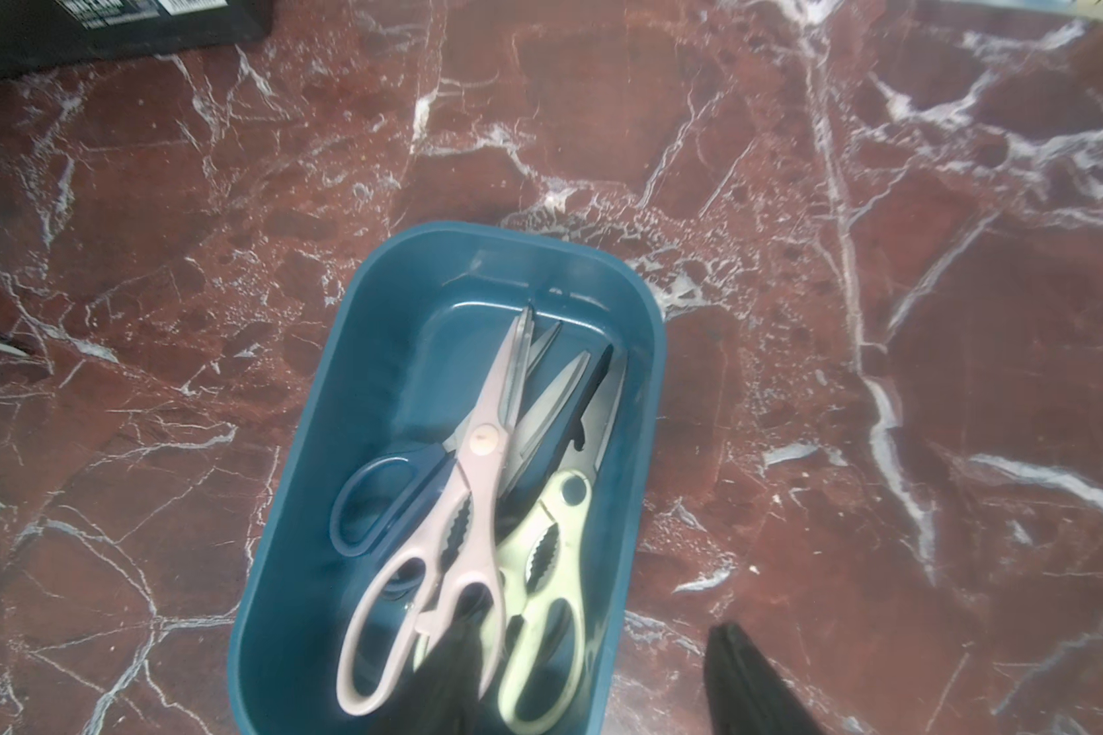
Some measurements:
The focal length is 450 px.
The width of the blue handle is 4 cm.
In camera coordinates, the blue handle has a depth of 24 cm.
